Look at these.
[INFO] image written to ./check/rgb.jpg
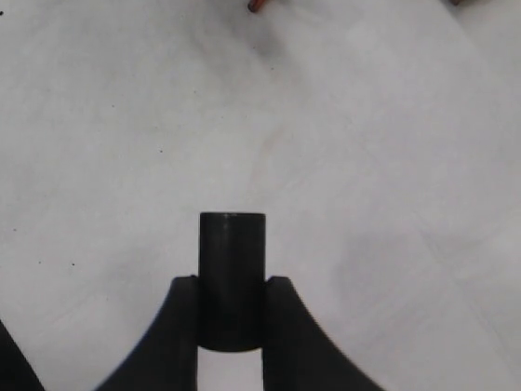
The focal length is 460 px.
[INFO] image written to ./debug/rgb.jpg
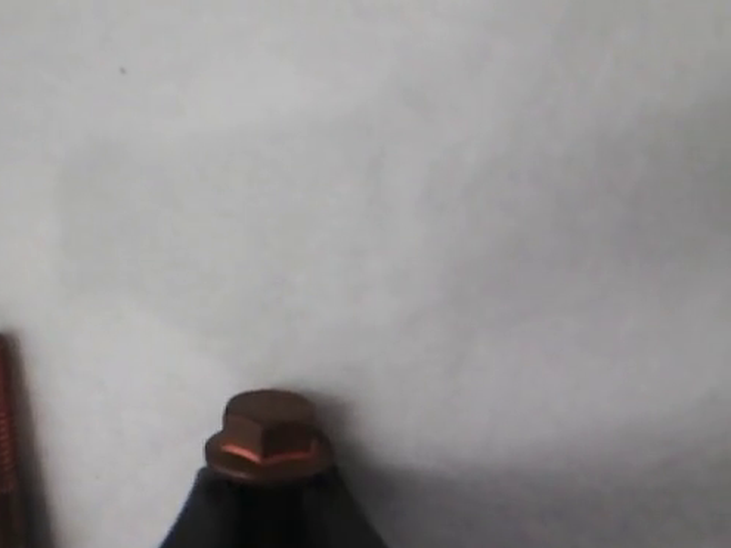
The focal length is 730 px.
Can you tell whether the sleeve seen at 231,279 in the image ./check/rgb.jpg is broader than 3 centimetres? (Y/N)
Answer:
N
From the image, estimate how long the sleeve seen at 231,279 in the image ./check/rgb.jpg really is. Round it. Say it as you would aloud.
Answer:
Three centimetres
